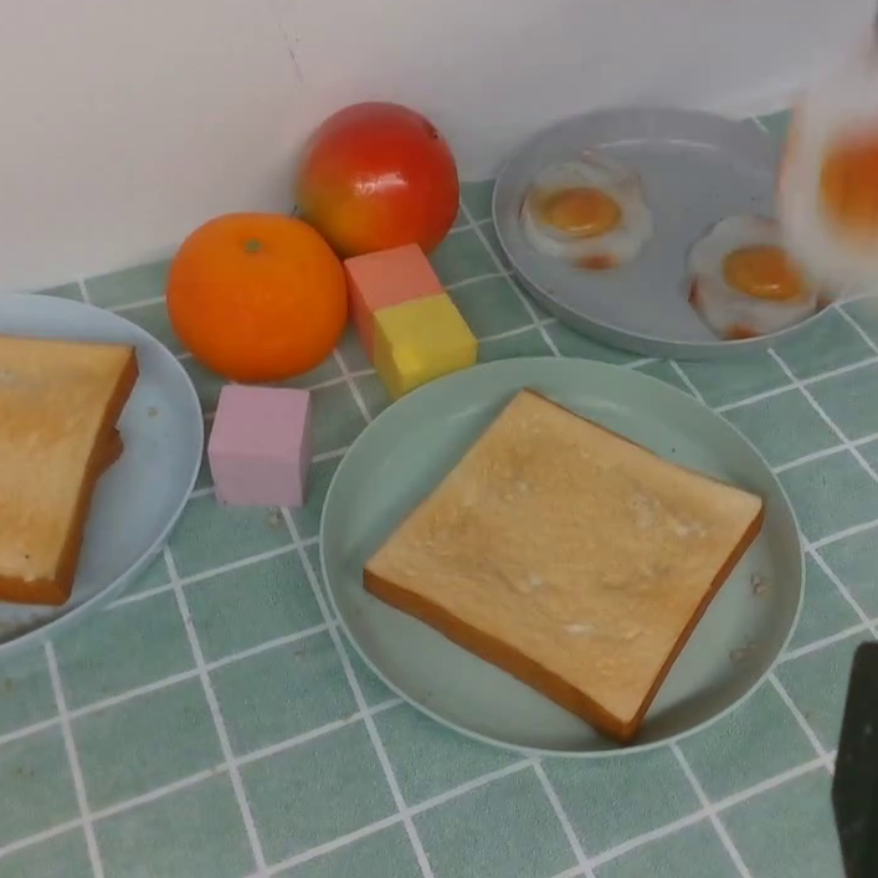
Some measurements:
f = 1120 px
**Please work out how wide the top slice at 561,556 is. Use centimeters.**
Approximately 10.6 cm.

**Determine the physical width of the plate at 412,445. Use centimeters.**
Approximately 18.8 cm.

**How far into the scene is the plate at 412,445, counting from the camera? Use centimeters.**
Approximately 47.8 cm.

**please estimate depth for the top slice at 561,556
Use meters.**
Approximately 0.407 m.

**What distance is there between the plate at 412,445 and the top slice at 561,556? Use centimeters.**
Approximately 10.1 cm.

